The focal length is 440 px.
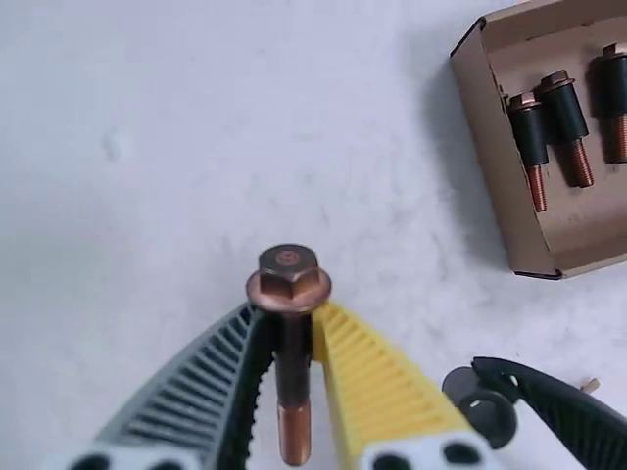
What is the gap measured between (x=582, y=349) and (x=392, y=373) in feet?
0.82

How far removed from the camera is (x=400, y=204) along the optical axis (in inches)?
11.32

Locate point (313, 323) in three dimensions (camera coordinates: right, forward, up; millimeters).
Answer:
(0, 119, -24)

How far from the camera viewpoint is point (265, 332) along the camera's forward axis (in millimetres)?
116

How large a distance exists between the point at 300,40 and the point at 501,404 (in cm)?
24.9

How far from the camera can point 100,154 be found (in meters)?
0.29

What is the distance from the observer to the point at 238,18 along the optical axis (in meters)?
0.29

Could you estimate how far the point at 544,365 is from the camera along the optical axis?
28.5 centimetres

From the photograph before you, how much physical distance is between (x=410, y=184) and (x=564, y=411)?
0.18m

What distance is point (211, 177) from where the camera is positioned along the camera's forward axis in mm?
288

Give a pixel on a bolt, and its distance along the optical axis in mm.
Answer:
(287,352), 126 mm

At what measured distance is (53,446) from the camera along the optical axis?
27.3 centimetres

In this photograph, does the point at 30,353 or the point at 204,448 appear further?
the point at 30,353

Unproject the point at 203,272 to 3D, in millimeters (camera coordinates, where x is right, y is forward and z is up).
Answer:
(-71, 281, -23)

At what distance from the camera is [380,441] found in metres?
0.08

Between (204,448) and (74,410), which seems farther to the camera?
(74,410)

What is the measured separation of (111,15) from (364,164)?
192 millimetres
